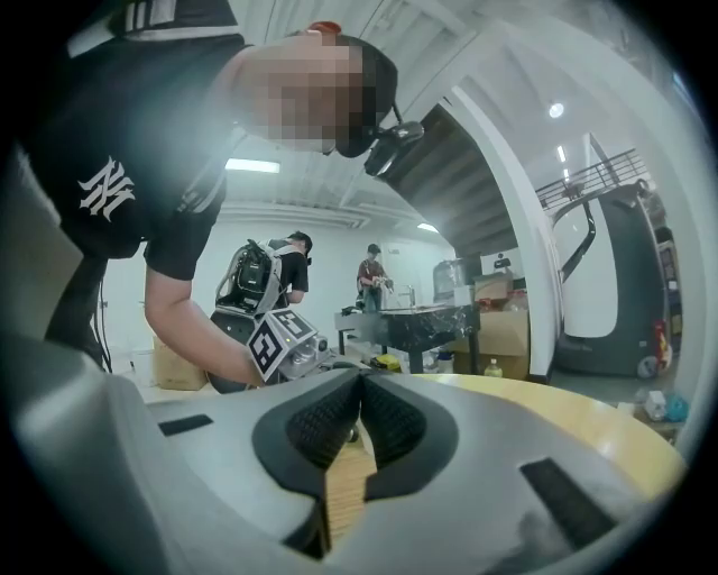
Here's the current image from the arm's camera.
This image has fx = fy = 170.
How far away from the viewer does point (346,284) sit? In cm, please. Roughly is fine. 323 cm
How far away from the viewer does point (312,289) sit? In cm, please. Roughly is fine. 296 cm
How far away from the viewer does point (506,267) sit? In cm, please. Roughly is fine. 129 cm
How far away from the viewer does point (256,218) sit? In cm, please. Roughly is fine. 263 cm
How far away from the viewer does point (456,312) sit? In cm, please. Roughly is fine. 70 cm
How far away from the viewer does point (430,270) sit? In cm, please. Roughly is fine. 417 cm
